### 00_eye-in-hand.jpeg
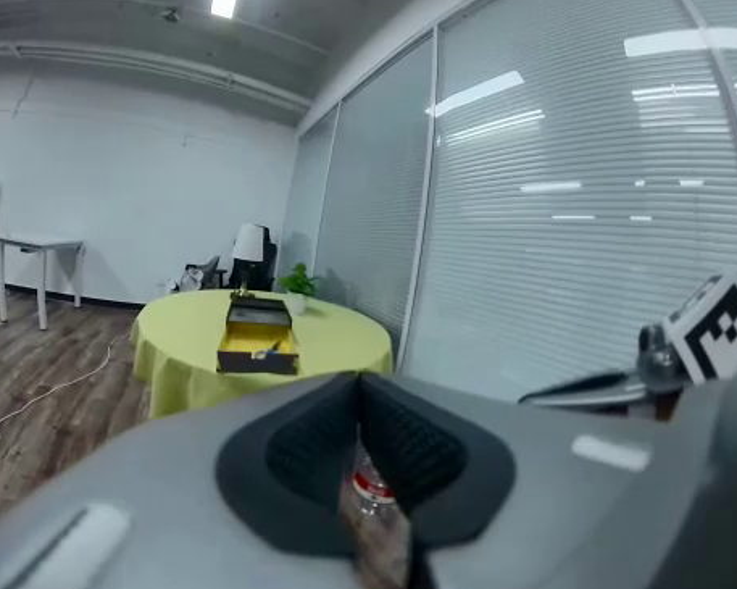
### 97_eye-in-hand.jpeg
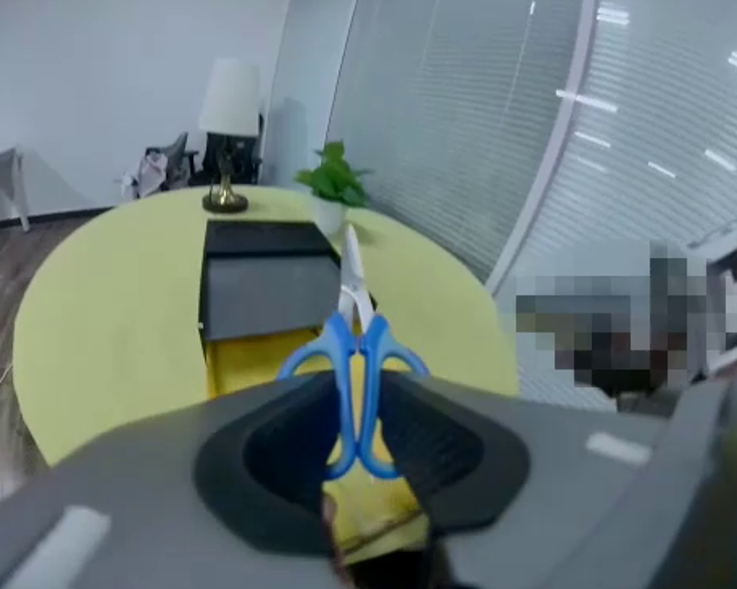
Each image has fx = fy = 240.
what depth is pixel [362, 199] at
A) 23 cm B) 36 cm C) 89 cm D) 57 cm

D

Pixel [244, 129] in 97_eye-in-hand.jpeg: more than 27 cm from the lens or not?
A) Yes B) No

A

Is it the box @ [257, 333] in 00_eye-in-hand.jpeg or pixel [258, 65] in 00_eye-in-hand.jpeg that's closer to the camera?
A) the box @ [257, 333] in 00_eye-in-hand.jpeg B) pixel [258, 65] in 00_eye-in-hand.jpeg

A

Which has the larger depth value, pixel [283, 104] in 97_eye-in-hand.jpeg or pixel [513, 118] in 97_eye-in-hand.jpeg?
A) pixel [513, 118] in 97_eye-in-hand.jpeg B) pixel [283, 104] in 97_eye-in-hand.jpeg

B

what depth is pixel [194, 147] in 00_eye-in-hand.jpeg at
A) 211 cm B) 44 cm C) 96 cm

A

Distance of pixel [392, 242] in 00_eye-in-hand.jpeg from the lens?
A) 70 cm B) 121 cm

B

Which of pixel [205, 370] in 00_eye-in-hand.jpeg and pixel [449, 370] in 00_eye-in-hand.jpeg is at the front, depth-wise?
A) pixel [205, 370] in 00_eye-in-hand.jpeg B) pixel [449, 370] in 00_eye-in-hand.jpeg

A

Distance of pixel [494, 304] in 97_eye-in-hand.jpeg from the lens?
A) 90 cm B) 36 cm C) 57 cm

C

